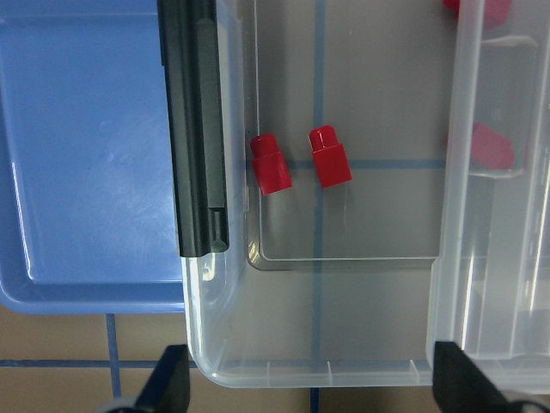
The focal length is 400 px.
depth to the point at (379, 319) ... 45.2 cm.
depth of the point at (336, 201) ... 42.9 cm.
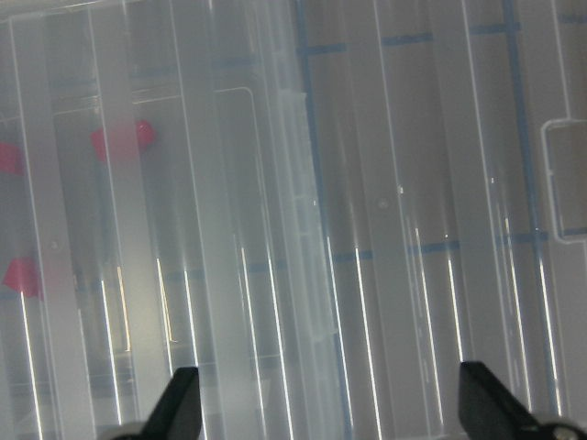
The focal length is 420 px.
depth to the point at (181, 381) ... 13.1 cm.
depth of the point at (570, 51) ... 47.7 cm.
